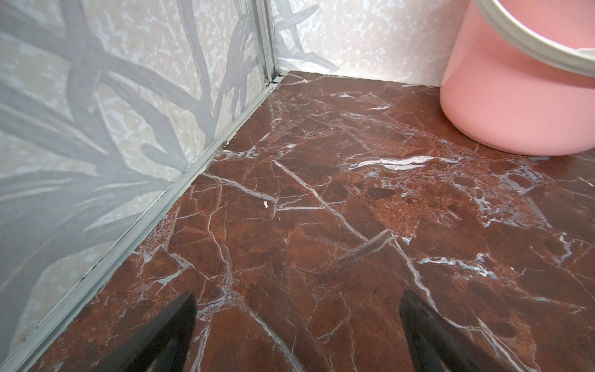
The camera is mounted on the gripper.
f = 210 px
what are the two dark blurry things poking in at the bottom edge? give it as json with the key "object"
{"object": "gripper fingers"}
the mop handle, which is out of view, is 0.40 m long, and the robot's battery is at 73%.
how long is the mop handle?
0.40 m long
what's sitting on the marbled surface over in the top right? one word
bucket
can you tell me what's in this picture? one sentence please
a pink bucket with a pale rim stands on a reddish-brown marbled surface, with grey-patterned panels behind and to the left and dark gripper fingers at the bottom edge.
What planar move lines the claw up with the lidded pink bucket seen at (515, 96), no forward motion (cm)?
right: 20.6 centimetres, then up: 6.9 centimetres
